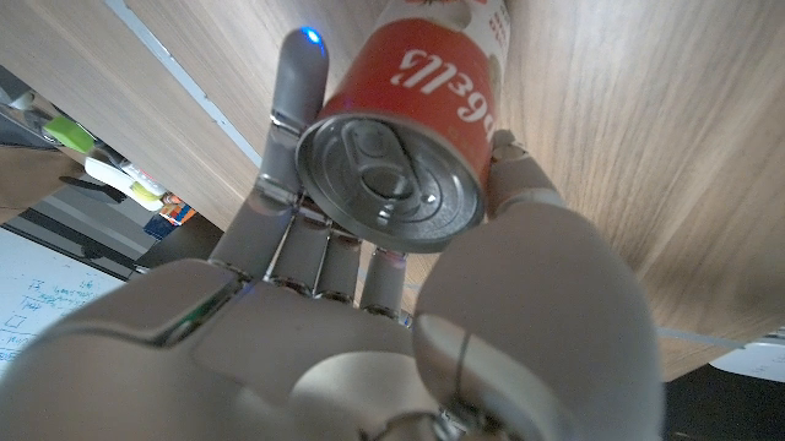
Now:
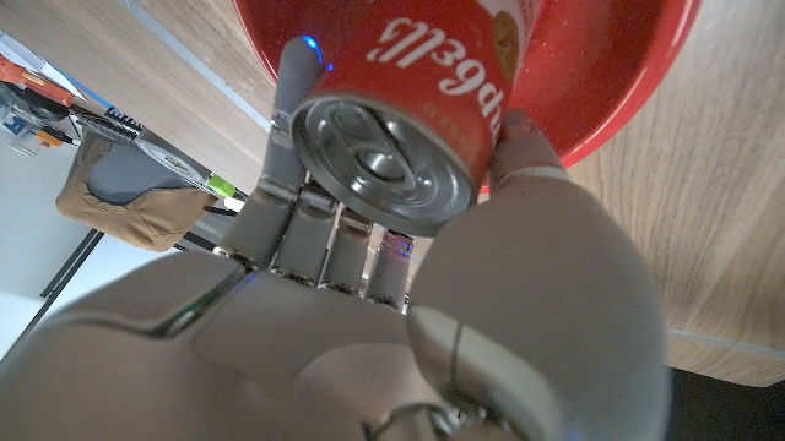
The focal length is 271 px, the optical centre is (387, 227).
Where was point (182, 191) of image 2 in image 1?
[25, 152]
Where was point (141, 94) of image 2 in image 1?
out of view
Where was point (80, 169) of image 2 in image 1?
out of view
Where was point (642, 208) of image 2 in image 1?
[621, 86]
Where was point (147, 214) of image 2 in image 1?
out of view
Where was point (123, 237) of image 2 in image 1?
out of view
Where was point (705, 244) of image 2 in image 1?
[684, 160]
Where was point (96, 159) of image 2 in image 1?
out of view
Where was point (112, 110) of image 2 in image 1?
out of view
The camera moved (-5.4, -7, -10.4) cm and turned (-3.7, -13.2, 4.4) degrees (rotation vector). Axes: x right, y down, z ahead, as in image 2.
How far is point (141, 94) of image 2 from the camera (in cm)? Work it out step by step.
In image 1: out of view, so can't triangulate
Depth ≈ 32.8 cm
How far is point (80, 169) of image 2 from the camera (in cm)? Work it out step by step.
In image 1: out of view, so can't triangulate
Depth ≈ 109.9 cm
